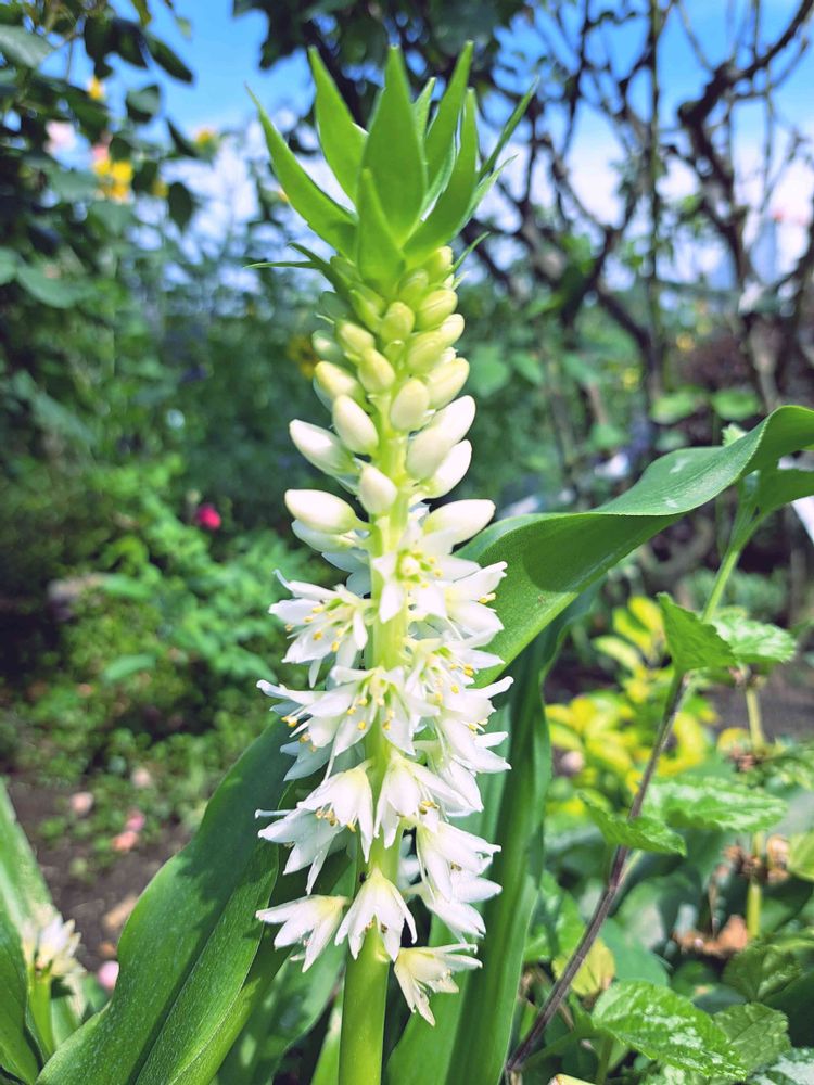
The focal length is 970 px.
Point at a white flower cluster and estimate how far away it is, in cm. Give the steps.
Position in the image: (389, 638)
Edges: (410, 275), (410, 1007)
Size in the image = 1007 - 275 = 732 px
Actual size: about 14.9 cm
Depth = focal length * actual size / size in the image = 970 * 14.9 / 732 = 19.7 cm
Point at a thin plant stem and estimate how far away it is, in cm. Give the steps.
Position in the image: (636, 809)
Edges: (510, 1070), (736, 519)
Size in the image = sqrt((736 - 510)^2 + (1070 - 519)^2) = 596 px
Actual size: about 15.0 cm
Depth = focal length * actual size / size in the image = 970 * 15.0 / 596 = 24.4 cm
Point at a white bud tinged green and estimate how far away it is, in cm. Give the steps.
Position in the image: (320, 510)
Edges: (285, 497), (356, 524)
Size in the image = sqrt((356 - 285)^2 + (524 - 497)^2) = 76 px
Actual size: about 1.5 cm
Depth = focal length * actual size / size in the image = 970 * 1.5 / 76 = 19.1 cm
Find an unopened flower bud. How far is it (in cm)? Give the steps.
Position in the image: (440, 437)
Edges: (410, 473), (471, 397)
Size in the image = sqrt((471 - 410)^2 + (473 - 397)^2) = 97 px
Actual size: about 2.0 cm
Depth = focal length * actual size / size in the image = 970 * 2.0 / 97 = 20.0 cm
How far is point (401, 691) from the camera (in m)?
0.191
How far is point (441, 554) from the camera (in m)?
0.197
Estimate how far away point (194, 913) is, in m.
0.233
